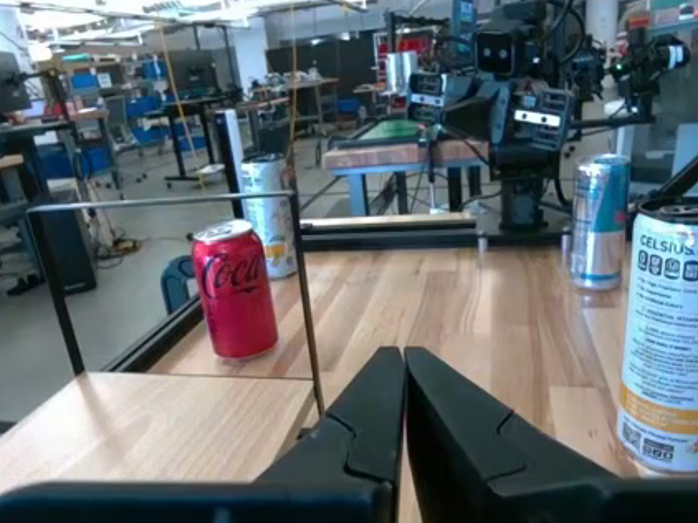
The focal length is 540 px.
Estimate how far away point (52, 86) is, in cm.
411.8
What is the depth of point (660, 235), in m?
0.277
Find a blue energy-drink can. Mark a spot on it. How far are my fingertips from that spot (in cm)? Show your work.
Where the fingertips would meet: pixel (405, 373), depth ≈ 11.0 cm
Blue energy-drink can: pixel (601, 191), depth ≈ 53.4 cm
Forward = object depth - fingertip depth = 53.4 - 11.0 = 42.4 cm
Right of the fingertips ≈ 23.5 cm
Down from the fingertips ≈ -10.8 cm
Distance = √(forward² + right² + down²) = √(42.4² + 23.5² + (-10.8)²) = 49.7 cm
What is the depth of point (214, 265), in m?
0.476
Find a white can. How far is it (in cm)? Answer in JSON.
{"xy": [695, 232], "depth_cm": 26.4}
